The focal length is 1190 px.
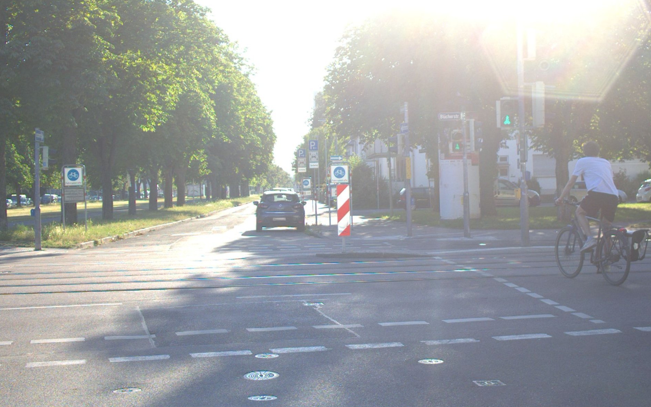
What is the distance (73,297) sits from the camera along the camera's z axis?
51.2ft

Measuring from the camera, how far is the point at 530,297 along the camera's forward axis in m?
14.5

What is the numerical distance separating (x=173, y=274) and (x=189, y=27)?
33.1m

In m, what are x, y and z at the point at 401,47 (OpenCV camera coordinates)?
(2.77, -5.64, 43.15)

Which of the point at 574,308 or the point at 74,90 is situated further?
the point at 74,90

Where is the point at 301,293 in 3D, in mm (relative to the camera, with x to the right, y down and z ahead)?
(-309, 1166, 15432)

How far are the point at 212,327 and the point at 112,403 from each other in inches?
155

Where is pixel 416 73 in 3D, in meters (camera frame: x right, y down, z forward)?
(3.27, -4.63, 42.50)

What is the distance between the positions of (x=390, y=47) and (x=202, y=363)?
117 feet

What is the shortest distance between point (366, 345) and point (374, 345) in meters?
0.08

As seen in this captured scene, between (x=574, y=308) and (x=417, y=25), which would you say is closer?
(x=574, y=308)

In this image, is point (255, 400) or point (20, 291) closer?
point (255, 400)

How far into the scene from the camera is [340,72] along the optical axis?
53689mm

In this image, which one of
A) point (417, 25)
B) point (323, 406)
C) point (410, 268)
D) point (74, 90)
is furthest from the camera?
point (417, 25)

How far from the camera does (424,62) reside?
1691 inches

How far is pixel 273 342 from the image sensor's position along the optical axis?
11.3 metres

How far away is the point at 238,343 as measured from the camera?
11.2 m

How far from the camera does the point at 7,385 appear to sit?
927 centimetres

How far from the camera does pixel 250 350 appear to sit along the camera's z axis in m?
10.8

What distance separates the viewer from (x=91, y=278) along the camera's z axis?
19.1 meters

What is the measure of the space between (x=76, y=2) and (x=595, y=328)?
28.3 m

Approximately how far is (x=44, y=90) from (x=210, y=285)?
80.4 ft

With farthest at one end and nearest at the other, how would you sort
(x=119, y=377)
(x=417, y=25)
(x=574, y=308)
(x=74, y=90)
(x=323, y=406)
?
(x=417, y=25), (x=74, y=90), (x=574, y=308), (x=119, y=377), (x=323, y=406)
